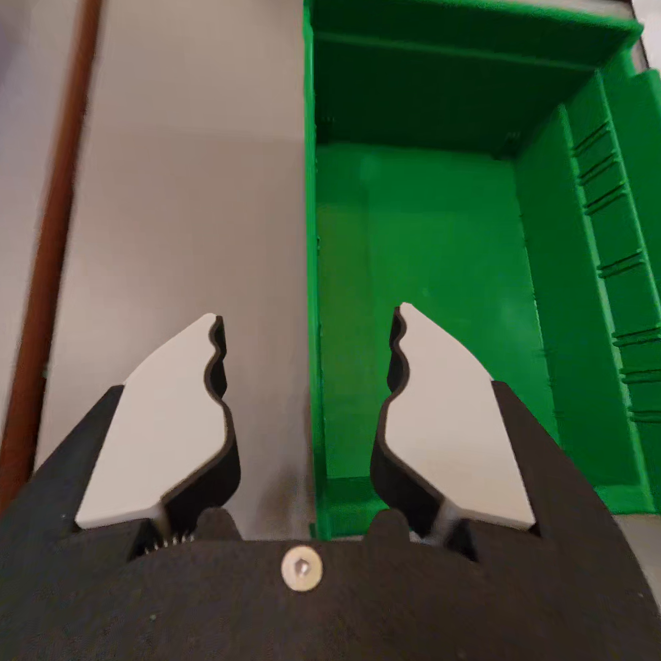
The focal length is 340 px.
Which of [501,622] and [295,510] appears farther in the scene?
[295,510]

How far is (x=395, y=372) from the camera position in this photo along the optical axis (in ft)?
0.341

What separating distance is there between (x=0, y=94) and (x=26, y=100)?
19 mm

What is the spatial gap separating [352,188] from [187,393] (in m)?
0.240

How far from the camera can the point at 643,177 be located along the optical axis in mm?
221

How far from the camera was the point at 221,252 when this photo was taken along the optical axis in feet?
0.810

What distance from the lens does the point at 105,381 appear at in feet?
0.689

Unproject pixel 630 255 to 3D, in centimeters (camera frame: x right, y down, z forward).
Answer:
(18.3, -4.5, 22.4)

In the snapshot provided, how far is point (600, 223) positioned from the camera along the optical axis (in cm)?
24.3

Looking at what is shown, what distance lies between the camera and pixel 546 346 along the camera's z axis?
274 millimetres

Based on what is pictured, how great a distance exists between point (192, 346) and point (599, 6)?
1.860ft

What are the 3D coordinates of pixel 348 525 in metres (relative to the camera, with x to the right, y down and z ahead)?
(0.008, 0.094, 0.161)

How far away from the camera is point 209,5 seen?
0.300 metres

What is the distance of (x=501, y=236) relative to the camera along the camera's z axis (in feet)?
0.966

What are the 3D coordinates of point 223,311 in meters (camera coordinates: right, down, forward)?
(-0.077, -0.013, 0.236)

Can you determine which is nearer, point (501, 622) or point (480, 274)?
point (501, 622)

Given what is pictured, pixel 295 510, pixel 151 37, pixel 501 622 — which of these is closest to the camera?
pixel 501 622

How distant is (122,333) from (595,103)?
0.356 metres

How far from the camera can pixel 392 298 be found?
0.857 feet

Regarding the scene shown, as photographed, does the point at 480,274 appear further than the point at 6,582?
Yes

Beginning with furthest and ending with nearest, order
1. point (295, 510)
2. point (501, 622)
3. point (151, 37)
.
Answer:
point (151, 37), point (295, 510), point (501, 622)

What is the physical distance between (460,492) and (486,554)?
0.011 meters

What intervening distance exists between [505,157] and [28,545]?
0.381 metres
